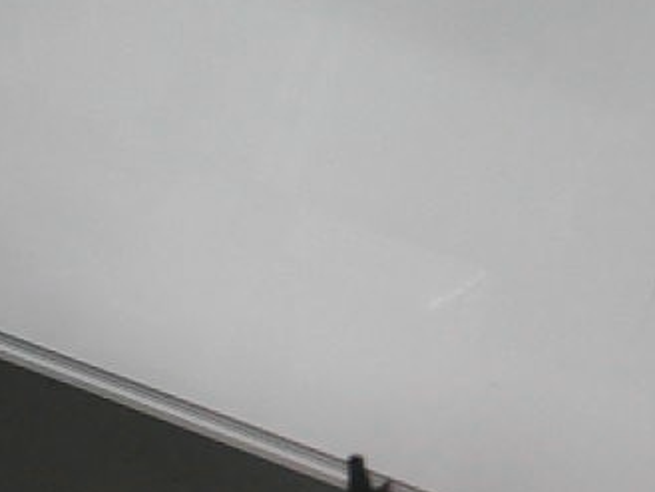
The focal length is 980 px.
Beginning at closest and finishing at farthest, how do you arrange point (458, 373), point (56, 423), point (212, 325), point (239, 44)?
point (239, 44) → point (458, 373) → point (212, 325) → point (56, 423)

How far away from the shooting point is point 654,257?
381 millimetres

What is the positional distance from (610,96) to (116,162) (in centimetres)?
21.5

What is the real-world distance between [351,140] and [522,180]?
0.232 ft

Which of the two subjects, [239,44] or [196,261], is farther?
[196,261]

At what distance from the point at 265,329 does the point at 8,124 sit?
15.0 centimetres

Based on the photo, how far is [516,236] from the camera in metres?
0.40

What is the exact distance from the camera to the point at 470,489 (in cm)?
46.5

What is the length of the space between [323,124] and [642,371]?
167 mm

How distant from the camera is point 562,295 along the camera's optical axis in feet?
1.32

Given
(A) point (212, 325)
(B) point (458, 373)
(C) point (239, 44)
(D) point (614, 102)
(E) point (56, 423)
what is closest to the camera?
(D) point (614, 102)

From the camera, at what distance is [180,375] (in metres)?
0.49

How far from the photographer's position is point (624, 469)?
0.43 meters

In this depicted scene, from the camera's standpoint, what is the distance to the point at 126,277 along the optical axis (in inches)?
18.69

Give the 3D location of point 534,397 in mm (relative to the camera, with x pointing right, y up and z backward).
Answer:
(91, -67, -429)

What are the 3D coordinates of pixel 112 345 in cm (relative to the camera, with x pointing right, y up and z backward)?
(-11.0, -5.1, -49.9)

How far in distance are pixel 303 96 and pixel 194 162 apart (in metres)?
0.06

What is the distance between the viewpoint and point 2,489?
3.886 ft

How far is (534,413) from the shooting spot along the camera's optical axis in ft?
1.42

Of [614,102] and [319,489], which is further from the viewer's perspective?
[319,489]

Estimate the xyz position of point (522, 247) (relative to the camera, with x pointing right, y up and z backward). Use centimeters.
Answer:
(7.9, -0.1, -39.8)

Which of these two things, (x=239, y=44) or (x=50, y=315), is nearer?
(x=239, y=44)

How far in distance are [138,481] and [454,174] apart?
0.90m
